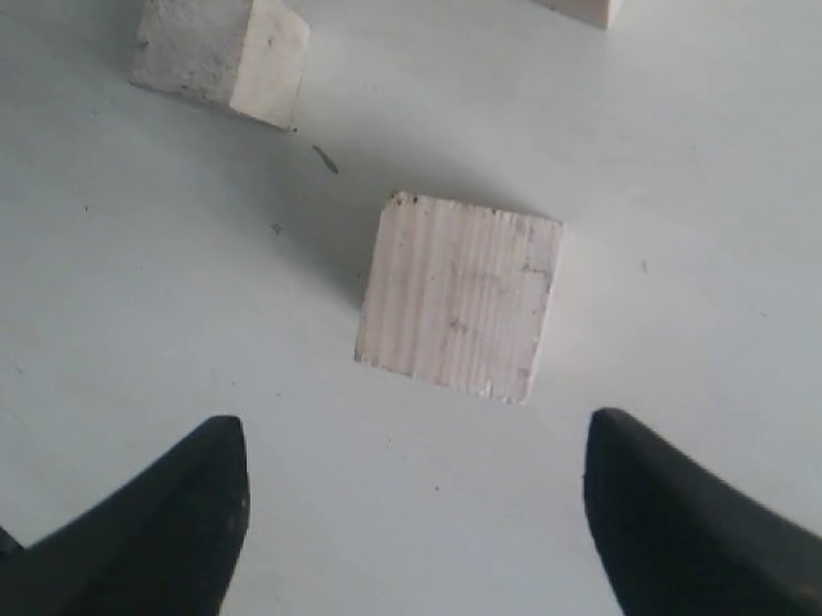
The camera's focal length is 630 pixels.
Ignoring sideways offset, the large pale wood cube located at x=455, y=308 is ahead of the fingertips along the gripper's axis by 0.057 meters.
For a straight-on approach to the large pale wood cube located at x=455, y=308, shift the end effector 0.012 meters to the right and 0.007 meters up.
